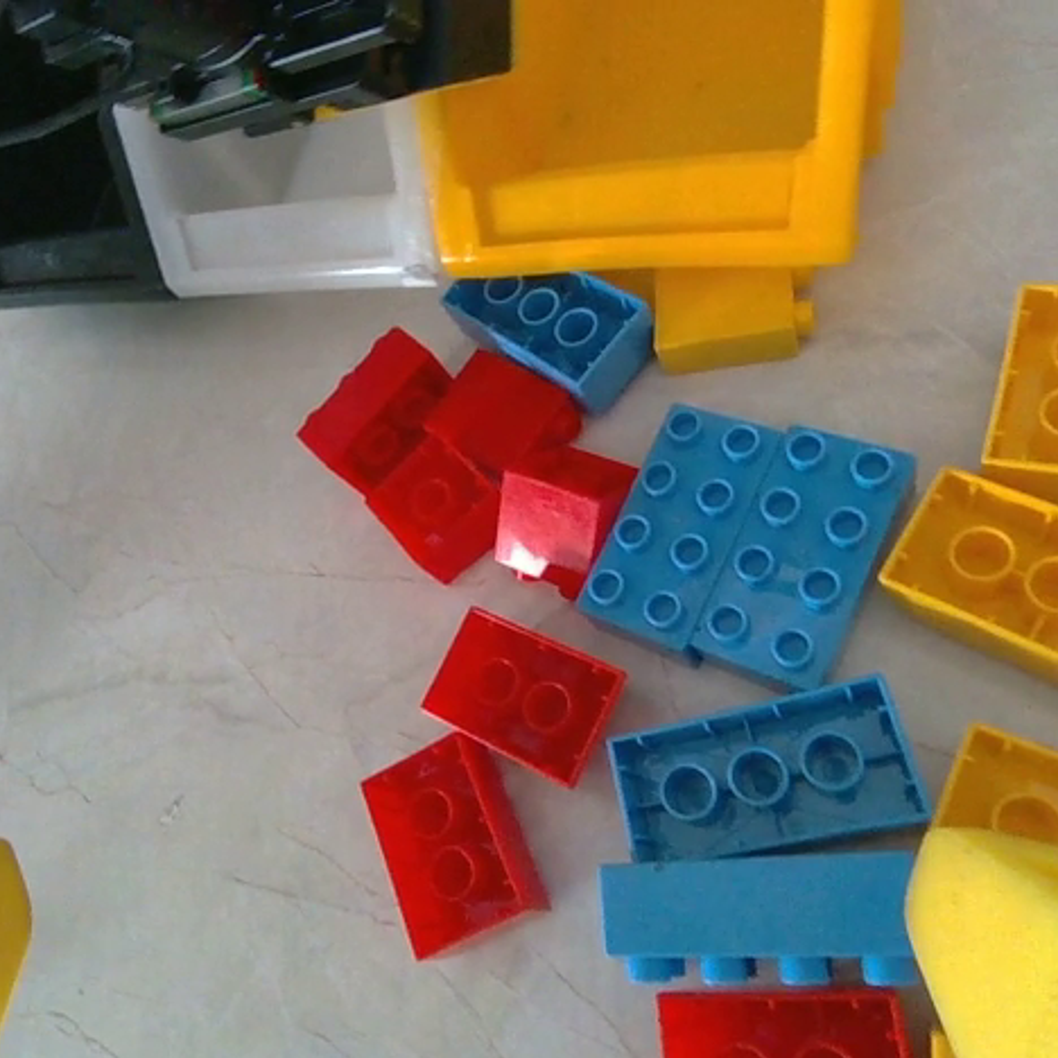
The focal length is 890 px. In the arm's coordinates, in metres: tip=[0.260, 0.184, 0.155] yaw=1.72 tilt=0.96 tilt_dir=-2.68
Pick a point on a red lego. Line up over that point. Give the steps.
Red lego: pixel (448, 830)
Going straight down, the gripper lands at: (677, 917)
Error right in the image ≈ -0.057 m
Error up in the image ≈ 0.023 m
Image right, in the arm's axes = (cos(yaw), sin(yaw)) = (cos(1.72), sin(1.72)) = (-0.149, 0.989)
Image up, in the arm's axes = (-sin(yaw), cos(yaw)) = (-0.989, -0.149)
Move = error right × image right + error up × image up = -0.057 × (-0.149, 0.989) + 0.023 × (-0.989, -0.149) = (-0.014, -0.060) m
Target = tip + move = (0.260, 0.184) + (-0.014, -0.060) = (0.246, 0.124) m
Distance to move = √((-0.014)² + (-0.060)²) = 0.062 m
Lined up before moving (within 0.02 m)? 0.062 ≥ 0.02, so no
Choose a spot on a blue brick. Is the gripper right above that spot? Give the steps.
Blue brick: pixel (575, 328)
Going straight down, the gripper lands at: (677, 917)
Error right in the image ≈ -0.014 m
Error up in the image ≈ 0.167 m
Image right, in the arm's axes = (cos(yaw), sin(yaw)) = (cos(1.72), sin(1.72)) = (-0.149, 0.989)
Image up, in the arm's axes = (-sin(yaw), cos(yaw)) = (-0.989, -0.149)
Move = error right × image right + error up × image up = -0.014 × (-0.149, 0.989) + 0.167 × (-0.989, -0.149) = (-0.163, -0.039) m
Target = tip + move = (0.260, 0.184) + (-0.163, -0.039) = (0.097, 0.145) m
Distance to move = √((-0.163)² + (-0.039)²) = 0.168 m
Lined up (within 0.02 m)? 0.168 ≥ 0.02, so no
